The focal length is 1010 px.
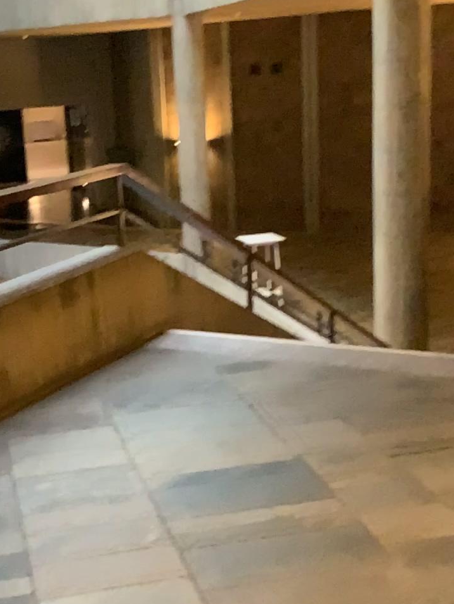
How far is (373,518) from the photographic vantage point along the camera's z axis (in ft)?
10.8

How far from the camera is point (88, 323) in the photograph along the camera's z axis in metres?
4.90

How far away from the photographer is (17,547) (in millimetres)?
3137

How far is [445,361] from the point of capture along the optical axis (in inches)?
194

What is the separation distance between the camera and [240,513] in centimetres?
335

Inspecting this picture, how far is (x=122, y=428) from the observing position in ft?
13.5

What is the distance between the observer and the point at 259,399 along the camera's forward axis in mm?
4425

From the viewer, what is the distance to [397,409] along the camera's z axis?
14.0 ft

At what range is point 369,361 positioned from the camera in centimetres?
495
